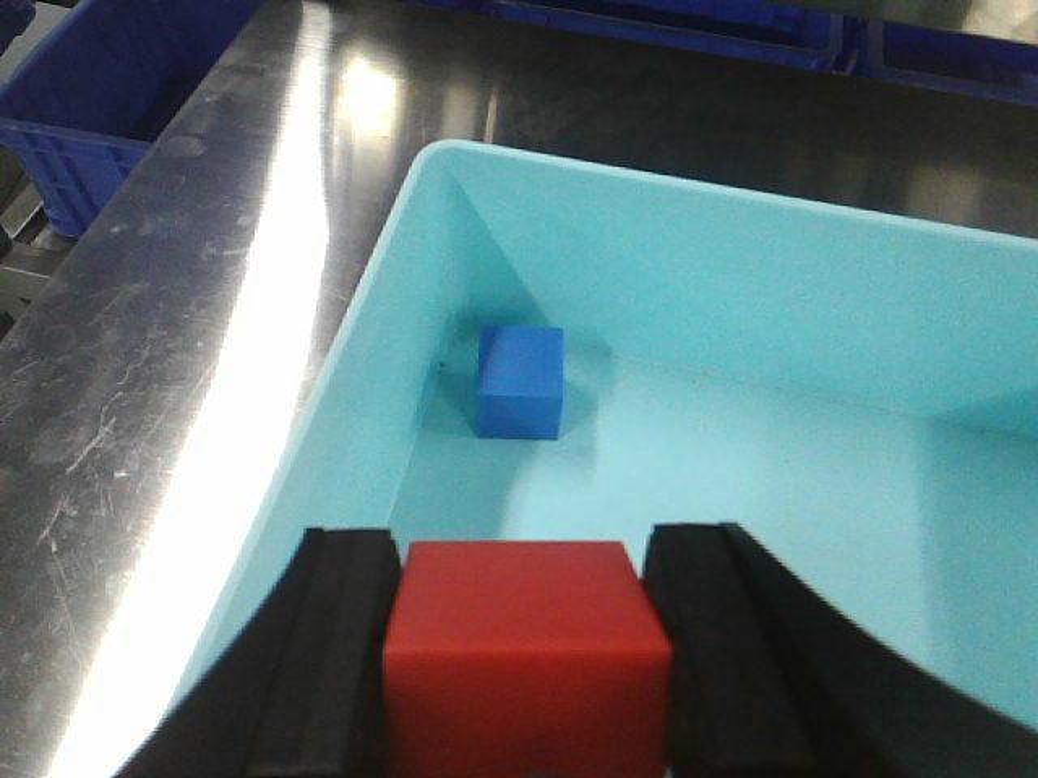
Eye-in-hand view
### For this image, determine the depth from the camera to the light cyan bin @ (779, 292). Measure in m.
0.323

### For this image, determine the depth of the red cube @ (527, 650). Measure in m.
0.091

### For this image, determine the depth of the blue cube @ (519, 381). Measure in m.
0.320

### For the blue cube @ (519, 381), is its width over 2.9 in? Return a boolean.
false

